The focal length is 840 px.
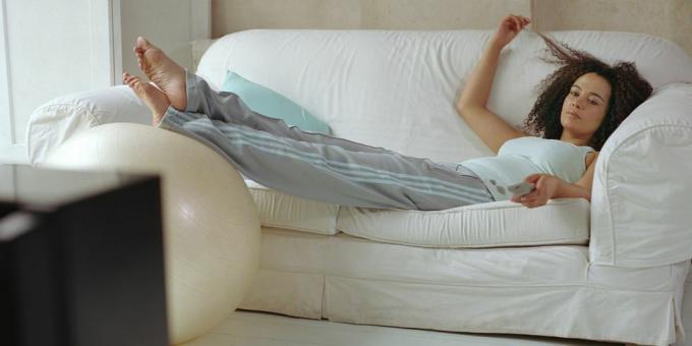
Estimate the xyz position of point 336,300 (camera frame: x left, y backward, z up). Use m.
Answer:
(0.03, -2.24, -0.34)

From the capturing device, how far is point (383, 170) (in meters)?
2.24

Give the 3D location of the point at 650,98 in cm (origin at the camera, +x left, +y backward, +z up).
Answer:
(-84, -231, 21)

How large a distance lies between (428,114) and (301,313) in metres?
0.81

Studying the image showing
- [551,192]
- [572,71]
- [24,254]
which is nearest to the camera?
[24,254]

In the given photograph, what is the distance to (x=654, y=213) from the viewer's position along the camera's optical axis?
1947 millimetres

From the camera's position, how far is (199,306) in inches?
73.3

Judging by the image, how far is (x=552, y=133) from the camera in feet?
8.27

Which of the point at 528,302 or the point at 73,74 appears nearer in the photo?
the point at 528,302

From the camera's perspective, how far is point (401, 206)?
7.14 feet

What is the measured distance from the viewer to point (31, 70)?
3.12 metres

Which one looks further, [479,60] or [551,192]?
[479,60]

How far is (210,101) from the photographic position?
2162mm

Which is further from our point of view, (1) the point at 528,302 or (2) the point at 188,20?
(2) the point at 188,20

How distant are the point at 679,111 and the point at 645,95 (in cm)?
46

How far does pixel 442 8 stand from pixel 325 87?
2.38 feet

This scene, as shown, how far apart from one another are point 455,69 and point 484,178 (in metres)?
0.57

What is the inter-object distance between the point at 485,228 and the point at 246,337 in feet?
2.20

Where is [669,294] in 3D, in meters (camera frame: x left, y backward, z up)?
(-0.77, -1.99, -0.29)

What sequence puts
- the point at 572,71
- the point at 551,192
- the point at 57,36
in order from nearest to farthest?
1. the point at 551,192
2. the point at 572,71
3. the point at 57,36

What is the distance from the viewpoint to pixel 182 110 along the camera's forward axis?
2.12m

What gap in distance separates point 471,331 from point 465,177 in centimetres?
41

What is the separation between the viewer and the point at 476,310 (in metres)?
2.15
